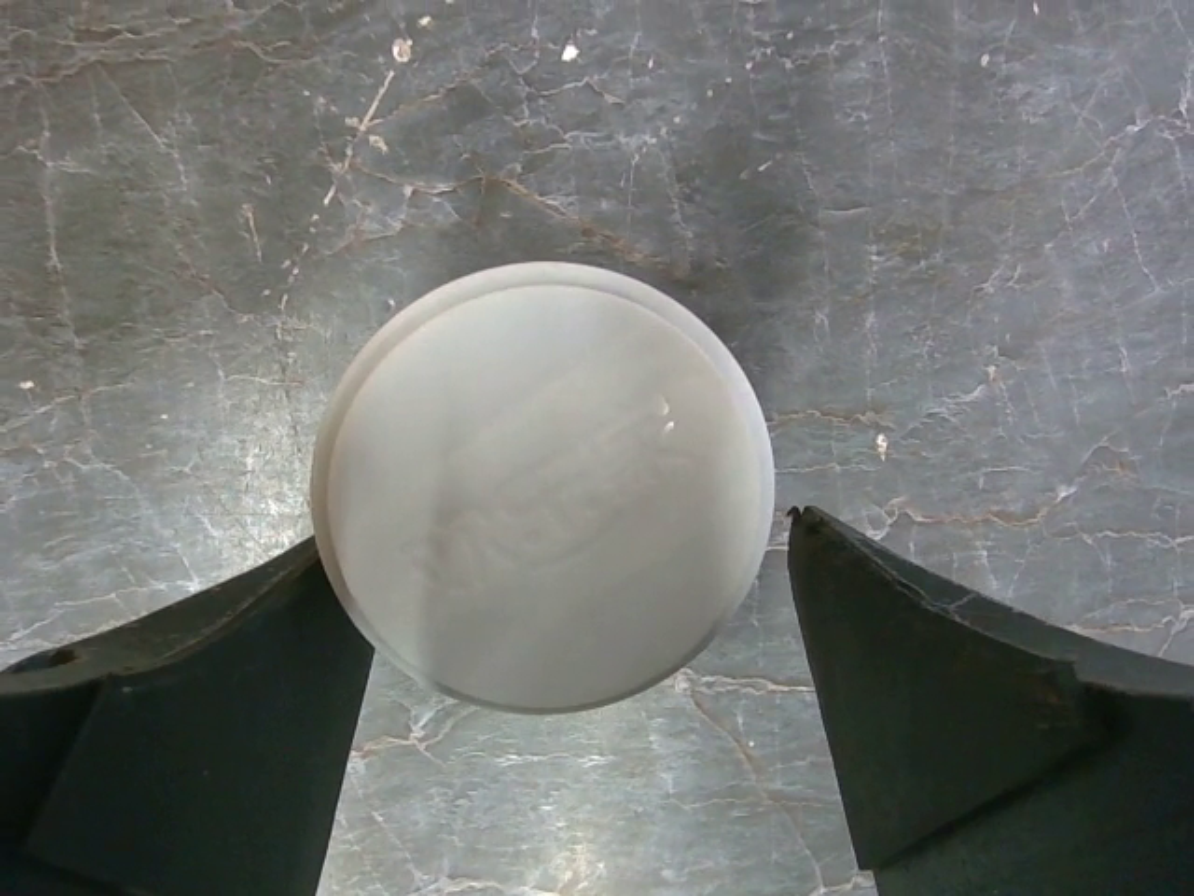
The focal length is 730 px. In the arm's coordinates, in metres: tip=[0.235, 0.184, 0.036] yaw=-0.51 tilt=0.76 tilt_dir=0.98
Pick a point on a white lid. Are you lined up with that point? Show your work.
White lid: at (545, 475)
Spot straight below the gripper: (587, 532)
Gap right in the image ≈ -0.009 m
Gap up in the image ≈ 0.020 m
Image right, in the arm's axes = (cos(yaw), sin(yaw)) = (cos(-0.51), sin(-0.51)) = (0.873, -0.488)
Image up, in the arm's axes = (-sin(yaw), cos(yaw)) = (0.488, 0.873)
Move = gap right × image right + gap up × image up = -0.009 × (0.873, -0.488) + 0.020 × (0.488, 0.873) = (0.002, 0.022) m
New position = tip + move = (0.235, 0.184) + (0.002, 0.022) = (0.237, 0.206) m
Length of the move = √(0.002² + 0.022²) = 0.022 m
Lined up (within 0.02 m)? 0.022 ≥ 0.02, so no
